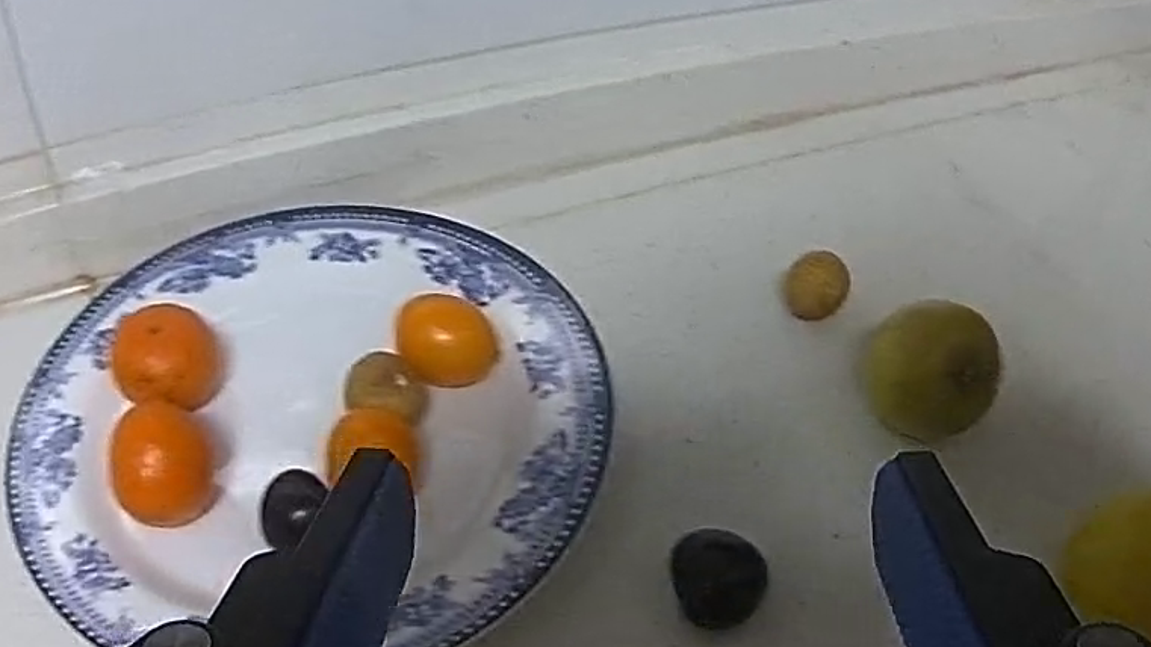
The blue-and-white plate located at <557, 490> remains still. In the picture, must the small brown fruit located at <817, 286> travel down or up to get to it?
Down
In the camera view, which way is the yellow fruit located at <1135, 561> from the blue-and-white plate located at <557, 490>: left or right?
Right
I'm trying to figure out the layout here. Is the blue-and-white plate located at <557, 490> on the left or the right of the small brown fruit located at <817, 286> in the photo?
Left
